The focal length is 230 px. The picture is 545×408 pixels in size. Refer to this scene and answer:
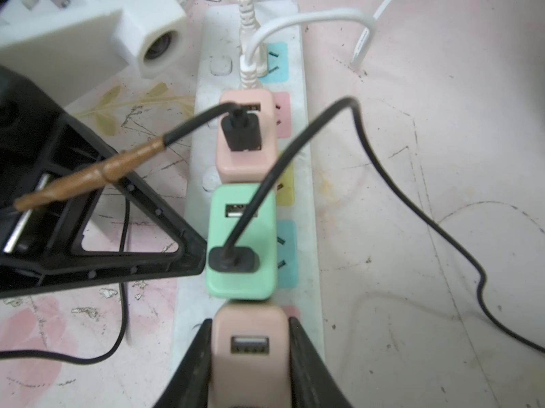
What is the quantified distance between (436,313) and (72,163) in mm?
204

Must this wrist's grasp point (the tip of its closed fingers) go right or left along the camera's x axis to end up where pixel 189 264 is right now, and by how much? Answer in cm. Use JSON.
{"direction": "left", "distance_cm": 3.1}

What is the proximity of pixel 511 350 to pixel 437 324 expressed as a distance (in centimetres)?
3.9

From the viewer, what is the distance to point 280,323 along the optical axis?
79mm

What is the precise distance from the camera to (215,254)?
7.9 centimetres

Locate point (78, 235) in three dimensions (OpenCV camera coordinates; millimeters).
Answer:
(-81, 12, 87)

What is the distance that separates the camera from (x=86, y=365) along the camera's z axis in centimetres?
13.1

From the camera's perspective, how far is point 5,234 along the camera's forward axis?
67 millimetres

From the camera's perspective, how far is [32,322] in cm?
13.6

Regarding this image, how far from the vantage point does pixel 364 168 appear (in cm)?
17.4

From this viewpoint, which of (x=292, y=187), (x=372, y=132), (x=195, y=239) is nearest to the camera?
(x=195, y=239)

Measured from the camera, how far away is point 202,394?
0.219 ft

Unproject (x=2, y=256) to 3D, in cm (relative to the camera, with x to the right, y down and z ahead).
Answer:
(-8.9, 1.6, 6.6)

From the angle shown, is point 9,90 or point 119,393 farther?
point 119,393

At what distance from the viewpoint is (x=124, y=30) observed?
89 mm

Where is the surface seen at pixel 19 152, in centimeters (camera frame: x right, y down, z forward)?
(-8.5, -1.6, 6.8)

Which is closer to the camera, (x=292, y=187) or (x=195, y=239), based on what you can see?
(x=195, y=239)

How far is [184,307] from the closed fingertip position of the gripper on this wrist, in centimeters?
4.7

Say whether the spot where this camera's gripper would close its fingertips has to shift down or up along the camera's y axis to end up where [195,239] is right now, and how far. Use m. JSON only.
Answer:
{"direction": "up", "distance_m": 0.034}

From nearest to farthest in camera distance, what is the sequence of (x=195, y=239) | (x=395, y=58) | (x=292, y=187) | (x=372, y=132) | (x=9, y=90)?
(x=9, y=90)
(x=195, y=239)
(x=292, y=187)
(x=372, y=132)
(x=395, y=58)

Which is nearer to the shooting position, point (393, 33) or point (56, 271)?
point (56, 271)

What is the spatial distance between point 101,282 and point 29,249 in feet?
0.087

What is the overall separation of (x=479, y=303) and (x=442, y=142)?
102mm

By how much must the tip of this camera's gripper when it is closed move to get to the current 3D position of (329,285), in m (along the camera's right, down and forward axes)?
(0.045, -0.002, 0.055)

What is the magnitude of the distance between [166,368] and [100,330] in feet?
0.162

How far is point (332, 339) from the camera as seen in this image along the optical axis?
14.2cm
